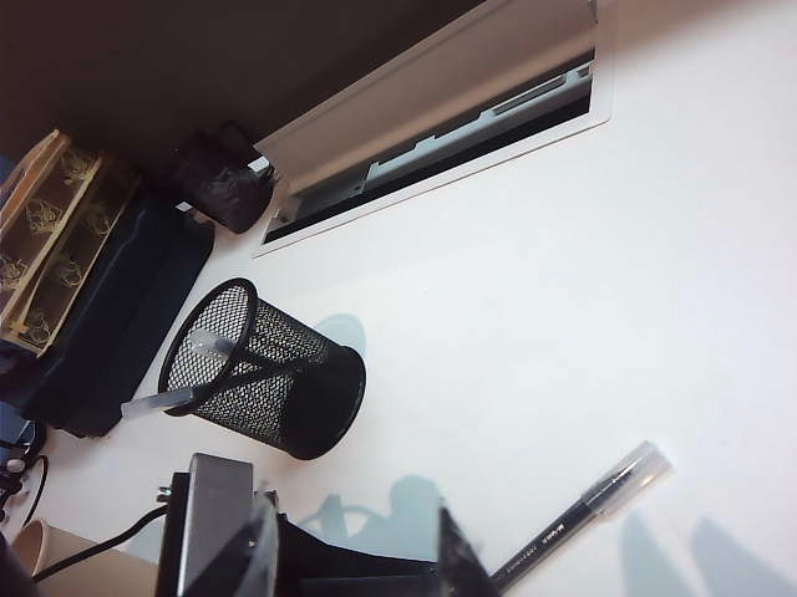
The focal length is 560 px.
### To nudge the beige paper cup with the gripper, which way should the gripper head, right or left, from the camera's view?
Left

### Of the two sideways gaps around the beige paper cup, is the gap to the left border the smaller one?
Yes

